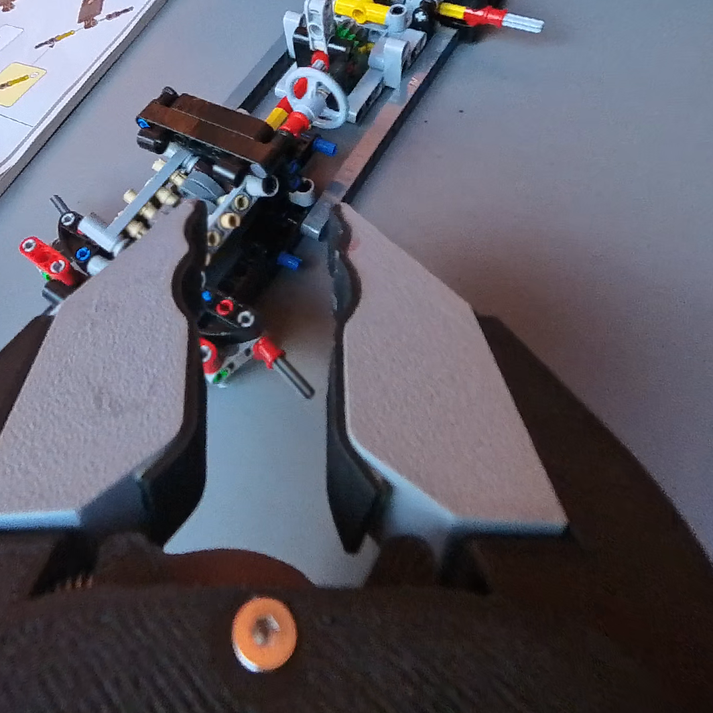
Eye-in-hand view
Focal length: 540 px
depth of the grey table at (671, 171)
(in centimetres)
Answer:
20.2 cm
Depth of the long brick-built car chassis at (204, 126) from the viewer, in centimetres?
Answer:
15.6 cm
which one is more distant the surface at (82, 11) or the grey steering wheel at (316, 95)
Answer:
the surface at (82, 11)
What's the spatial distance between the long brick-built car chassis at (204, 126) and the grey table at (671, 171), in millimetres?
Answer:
164 mm
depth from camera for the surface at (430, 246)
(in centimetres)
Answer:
19.5 cm
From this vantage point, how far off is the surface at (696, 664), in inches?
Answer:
2.5 in
